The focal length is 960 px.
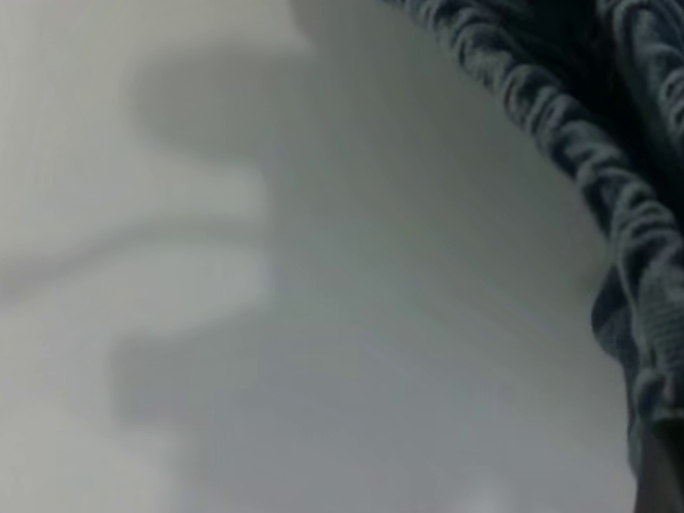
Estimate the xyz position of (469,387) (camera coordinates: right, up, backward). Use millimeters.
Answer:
(33, -34, -244)

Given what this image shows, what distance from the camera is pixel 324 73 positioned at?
0.243m

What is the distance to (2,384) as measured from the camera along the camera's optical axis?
0.236m

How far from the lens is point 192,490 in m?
0.238

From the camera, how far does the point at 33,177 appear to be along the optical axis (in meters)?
0.235

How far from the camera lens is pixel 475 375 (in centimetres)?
24.5

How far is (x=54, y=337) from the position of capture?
0.237 metres

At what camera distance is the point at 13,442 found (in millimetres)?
236

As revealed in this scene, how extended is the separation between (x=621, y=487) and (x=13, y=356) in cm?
15.6

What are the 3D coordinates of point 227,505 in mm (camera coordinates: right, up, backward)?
(-28, -62, -238)

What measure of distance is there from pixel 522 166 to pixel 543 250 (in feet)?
0.074

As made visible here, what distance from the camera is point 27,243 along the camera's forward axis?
23.6 cm

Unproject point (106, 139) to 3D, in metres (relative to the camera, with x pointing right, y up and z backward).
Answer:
(-0.057, 0.028, -0.237)

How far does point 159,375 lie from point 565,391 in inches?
4.05

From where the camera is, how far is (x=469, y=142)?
0.811ft

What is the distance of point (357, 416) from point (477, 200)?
0.063 metres

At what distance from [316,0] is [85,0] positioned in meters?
0.056
